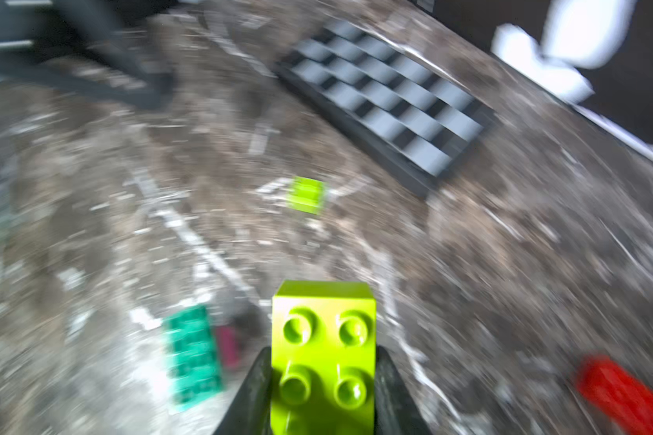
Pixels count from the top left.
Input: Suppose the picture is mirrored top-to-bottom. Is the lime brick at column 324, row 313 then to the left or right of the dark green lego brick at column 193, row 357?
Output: right
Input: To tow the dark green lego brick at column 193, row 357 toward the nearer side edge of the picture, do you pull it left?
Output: yes
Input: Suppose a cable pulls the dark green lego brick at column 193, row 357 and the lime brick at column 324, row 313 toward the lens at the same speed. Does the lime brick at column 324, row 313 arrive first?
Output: yes
